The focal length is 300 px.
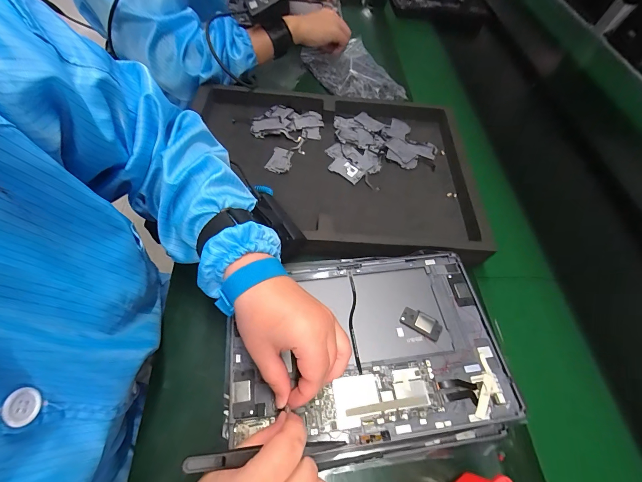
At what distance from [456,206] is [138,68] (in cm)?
41.6

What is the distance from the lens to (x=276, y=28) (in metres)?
0.513

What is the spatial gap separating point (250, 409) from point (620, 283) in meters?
0.899

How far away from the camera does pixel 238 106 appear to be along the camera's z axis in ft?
1.636

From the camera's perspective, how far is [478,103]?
1087mm

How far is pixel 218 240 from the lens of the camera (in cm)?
24.9

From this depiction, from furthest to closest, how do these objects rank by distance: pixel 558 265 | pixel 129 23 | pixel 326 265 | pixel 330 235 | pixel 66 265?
pixel 558 265 → pixel 129 23 → pixel 330 235 → pixel 326 265 → pixel 66 265

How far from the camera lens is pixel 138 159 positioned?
25.8 centimetres

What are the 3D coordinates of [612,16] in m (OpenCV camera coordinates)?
(0.746, -0.574, 0.773)

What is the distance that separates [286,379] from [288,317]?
55mm

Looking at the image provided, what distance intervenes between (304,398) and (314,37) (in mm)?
586

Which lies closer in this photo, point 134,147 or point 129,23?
point 134,147

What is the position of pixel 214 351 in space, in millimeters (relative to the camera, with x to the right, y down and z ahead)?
(-119, 124, 338)

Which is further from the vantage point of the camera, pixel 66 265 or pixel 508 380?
pixel 508 380

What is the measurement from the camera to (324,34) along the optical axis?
1.779 ft

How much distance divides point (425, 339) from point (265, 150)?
13.88 inches

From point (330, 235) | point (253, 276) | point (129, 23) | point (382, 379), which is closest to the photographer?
point (253, 276)

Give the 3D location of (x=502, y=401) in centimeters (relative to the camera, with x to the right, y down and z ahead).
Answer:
(16.2, 14.3, 26.9)

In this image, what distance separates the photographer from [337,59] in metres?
0.579

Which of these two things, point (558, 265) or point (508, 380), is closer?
point (508, 380)

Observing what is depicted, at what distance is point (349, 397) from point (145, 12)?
57.9cm

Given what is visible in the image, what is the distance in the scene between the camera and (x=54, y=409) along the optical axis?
18.8 centimetres

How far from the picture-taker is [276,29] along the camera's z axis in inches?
20.20
